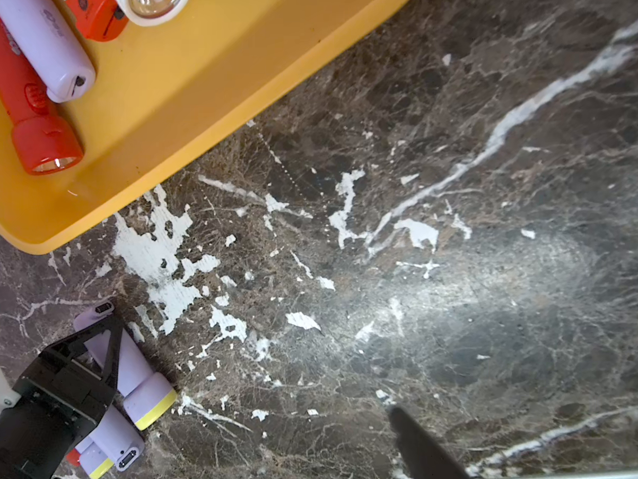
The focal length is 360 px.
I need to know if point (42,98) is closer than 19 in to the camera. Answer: yes
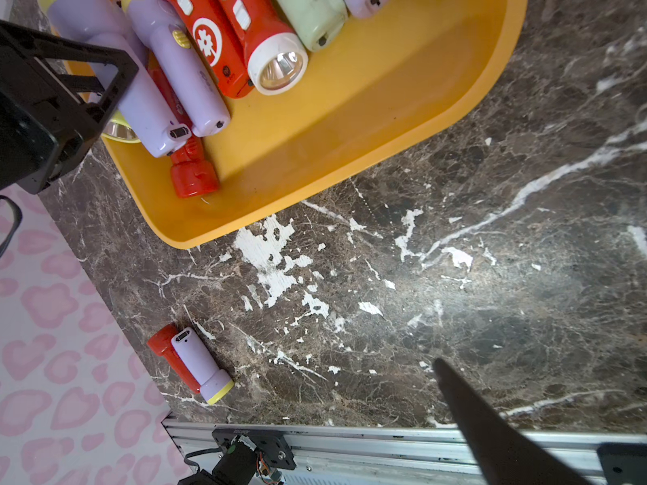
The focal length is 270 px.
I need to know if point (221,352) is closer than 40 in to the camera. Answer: yes
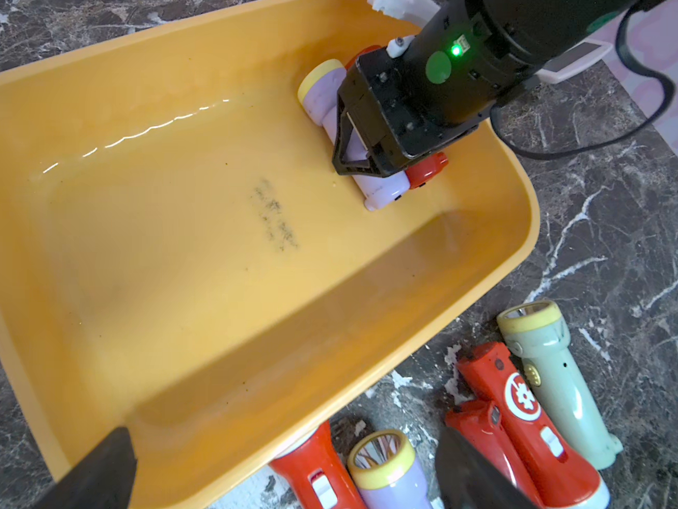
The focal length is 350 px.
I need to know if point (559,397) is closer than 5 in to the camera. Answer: no
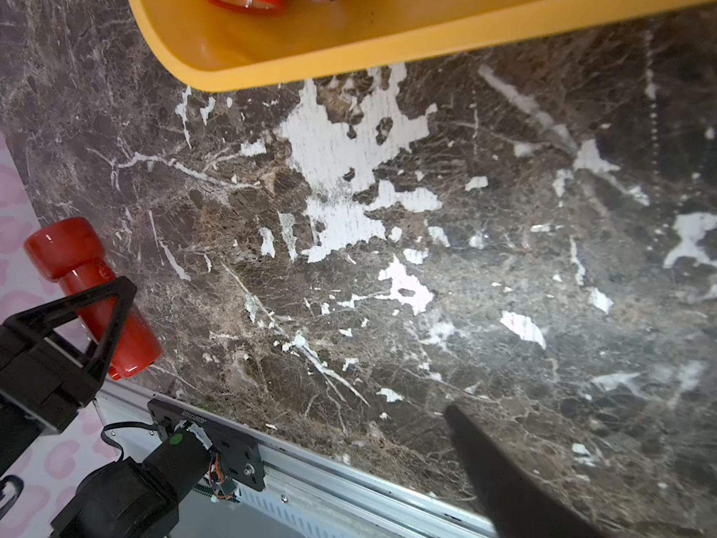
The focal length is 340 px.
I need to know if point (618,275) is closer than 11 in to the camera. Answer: yes
